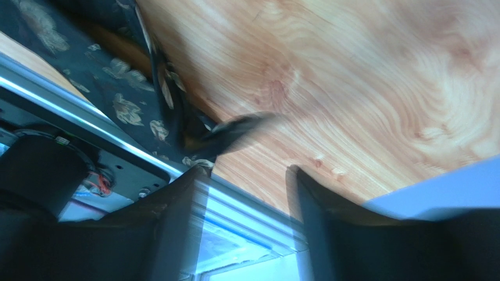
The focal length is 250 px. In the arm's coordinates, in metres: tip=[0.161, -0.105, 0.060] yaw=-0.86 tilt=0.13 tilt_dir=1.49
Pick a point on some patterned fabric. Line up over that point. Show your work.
Patterned fabric: pixel (145, 104)
Spot straight below the gripper: (252, 112)
Error right in the picture: about -0.077 m
Error up in the picture: about 0.008 m
Picture right, in the arm's axes = (cos(yaw), sin(yaw)) = (cos(-0.86), sin(-0.86)) = (0.652, -0.758)
Picture up, in the arm's axes = (-sin(yaw), cos(yaw)) = (0.758, 0.652)
Move = error right * picture right + error up * picture up = -0.077 * (0.652, -0.758) + 0.008 * (0.758, 0.652) = (-0.044, 0.064) m
Goal = tip + move = (0.161, -0.105) + (-0.044, 0.064) = (0.117, -0.041) m
Length of the move = sqrt((-0.044)^2 + 0.064^2) = 0.078 m
Already lined up (within 0.02 m)? 0.078 >= 0.02, so no
